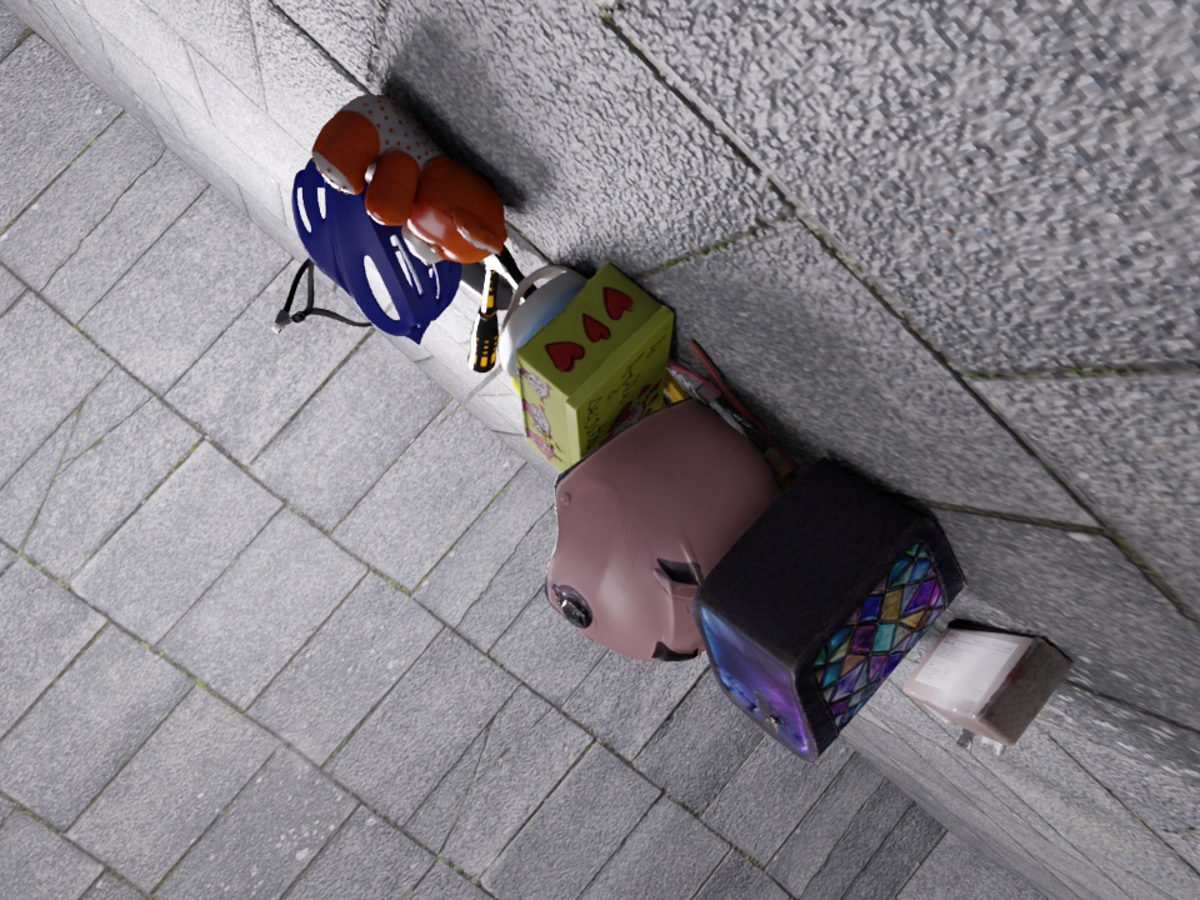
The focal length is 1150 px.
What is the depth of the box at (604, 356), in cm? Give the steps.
Edge pixels: (528, 439), (664, 304)
True size ≈ 16.9 cm
Size in the image = √((664 − 528)² + (439 − 304)²) = 192 px
Depth = focal length × true size ÷ size in the image = 1150 × 16.9 ÷ 192 = 101.2 cm
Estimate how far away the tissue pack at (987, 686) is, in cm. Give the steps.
Edge pixels: (1043, 638), (959, 744)
True size ≈ 12.3 cm
Size in the image = √((1043 − 959)² + (744 − 638)²) = 135 px
Depth = focal length × true size ÷ size in the image = 1150 × 12.3 ÷ 135 = 104.8 cm
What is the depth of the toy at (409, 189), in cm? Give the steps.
Edge pixels: (332, 117), (498, 253)
True size ≈ 18.4 cm
Size in the image = √((498 − 332)² + (253 − 117)²) = 215 px
Depth = focal length × true size ÷ size in the image = 1150 × 18.4 ÷ 215 = 98.4 cm
